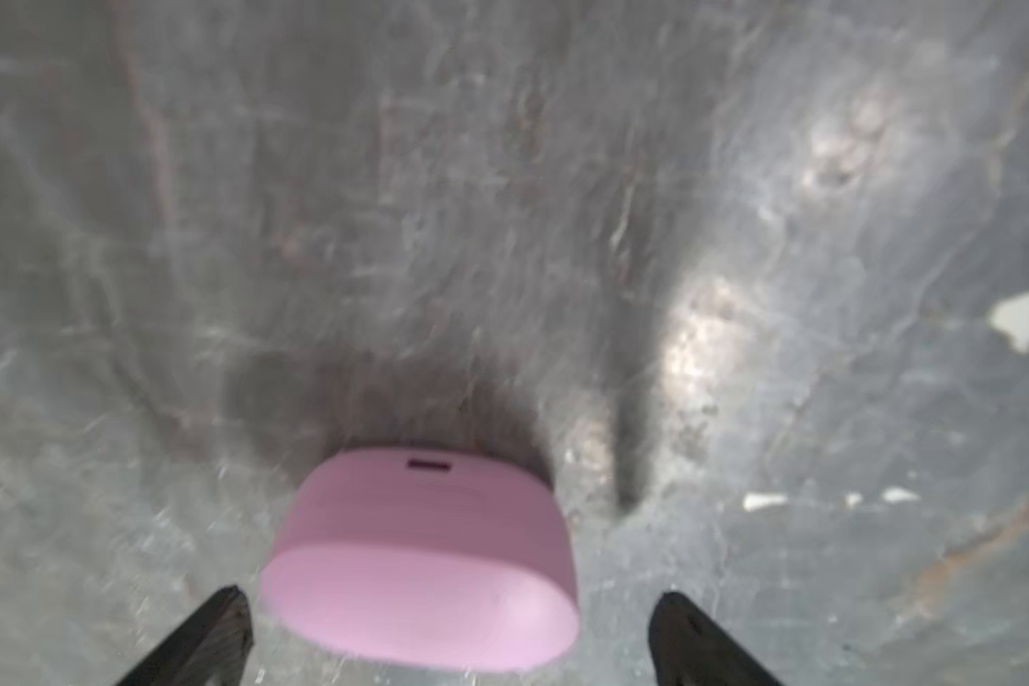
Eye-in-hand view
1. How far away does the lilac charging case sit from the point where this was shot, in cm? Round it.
~8 cm
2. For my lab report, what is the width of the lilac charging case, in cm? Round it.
~5 cm
